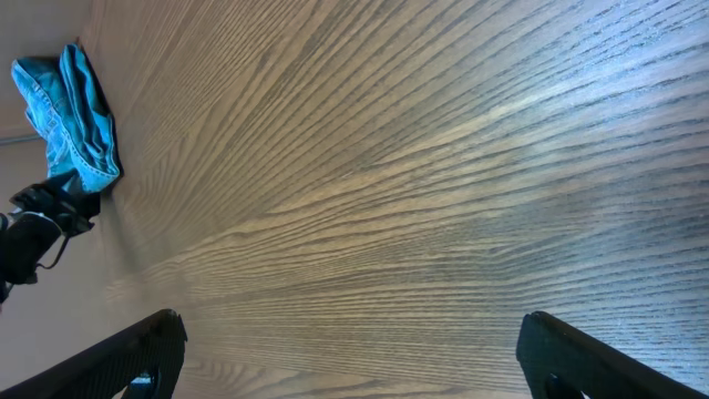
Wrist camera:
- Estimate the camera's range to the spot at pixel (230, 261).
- Somewhere near 40.5 centimetres.
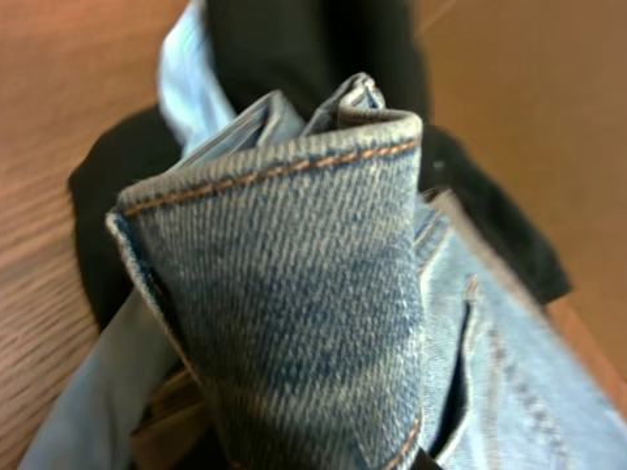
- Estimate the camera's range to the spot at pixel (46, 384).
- Somewhere near 15.3 centimetres.
